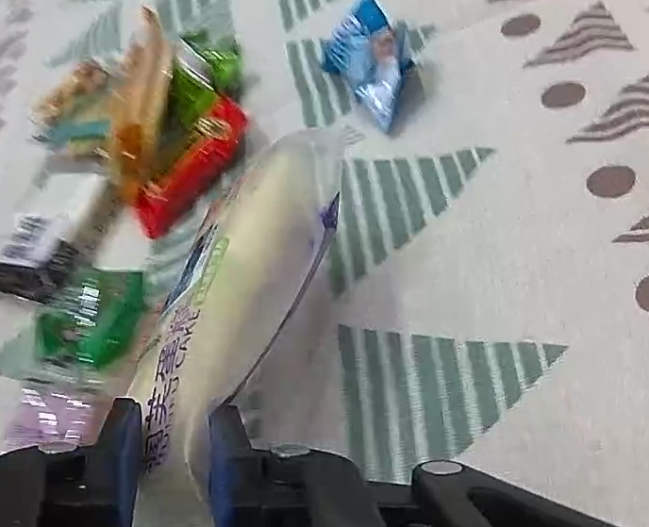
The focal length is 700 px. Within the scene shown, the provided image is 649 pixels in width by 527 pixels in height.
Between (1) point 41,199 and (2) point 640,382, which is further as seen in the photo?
(1) point 41,199

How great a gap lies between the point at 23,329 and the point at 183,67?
6.00 inches

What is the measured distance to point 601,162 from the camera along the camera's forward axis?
23.3cm

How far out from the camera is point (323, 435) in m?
0.22

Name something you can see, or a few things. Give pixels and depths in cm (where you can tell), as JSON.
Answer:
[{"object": "long cream-white snack pack", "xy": [272, 239]}, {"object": "patterned cloth", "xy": [630, 98], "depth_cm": 24.1}]

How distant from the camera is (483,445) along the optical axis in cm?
19.8

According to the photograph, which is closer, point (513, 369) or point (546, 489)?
point (546, 489)

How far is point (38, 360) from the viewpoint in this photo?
0.988 ft

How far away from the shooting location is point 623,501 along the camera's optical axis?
0.17m

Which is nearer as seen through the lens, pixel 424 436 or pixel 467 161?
pixel 424 436

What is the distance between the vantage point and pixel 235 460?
0.332 feet

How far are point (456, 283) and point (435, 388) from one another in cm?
3.8

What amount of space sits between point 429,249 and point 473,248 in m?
0.02

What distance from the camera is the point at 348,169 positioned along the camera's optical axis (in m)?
0.28

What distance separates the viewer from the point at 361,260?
0.837 ft

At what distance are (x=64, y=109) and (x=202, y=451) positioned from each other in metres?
0.34

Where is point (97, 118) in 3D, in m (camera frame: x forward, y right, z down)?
(0.363, -0.122, -0.080)

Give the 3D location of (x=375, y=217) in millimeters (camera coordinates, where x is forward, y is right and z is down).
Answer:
(265, 20, -17)
